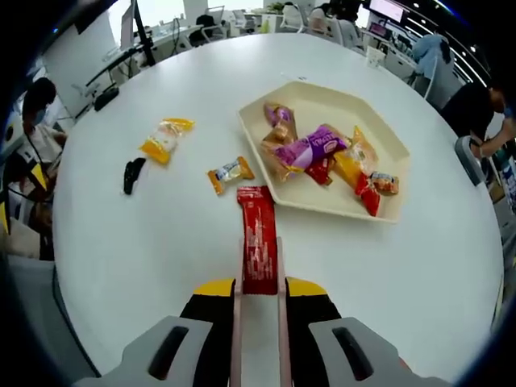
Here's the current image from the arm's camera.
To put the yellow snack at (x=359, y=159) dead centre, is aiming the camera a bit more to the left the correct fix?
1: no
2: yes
1: no
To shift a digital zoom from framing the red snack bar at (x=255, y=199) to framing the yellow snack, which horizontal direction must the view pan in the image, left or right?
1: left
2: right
2: right
